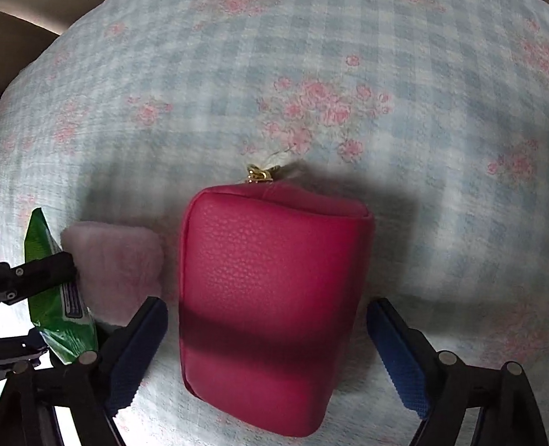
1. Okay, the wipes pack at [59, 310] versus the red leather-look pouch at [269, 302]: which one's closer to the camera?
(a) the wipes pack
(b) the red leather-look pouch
(b) the red leather-look pouch
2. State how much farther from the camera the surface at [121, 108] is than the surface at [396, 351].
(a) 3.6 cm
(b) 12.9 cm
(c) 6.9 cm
(c) 6.9 cm
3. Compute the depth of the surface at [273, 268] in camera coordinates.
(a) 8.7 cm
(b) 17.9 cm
(a) 8.7 cm
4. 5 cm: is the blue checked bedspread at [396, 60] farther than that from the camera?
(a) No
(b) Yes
(b) Yes
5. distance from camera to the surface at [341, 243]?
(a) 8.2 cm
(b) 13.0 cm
(a) 8.2 cm
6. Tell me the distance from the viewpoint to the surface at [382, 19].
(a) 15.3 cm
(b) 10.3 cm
(b) 10.3 cm
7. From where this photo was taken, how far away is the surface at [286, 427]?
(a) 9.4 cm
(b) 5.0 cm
(a) 9.4 cm
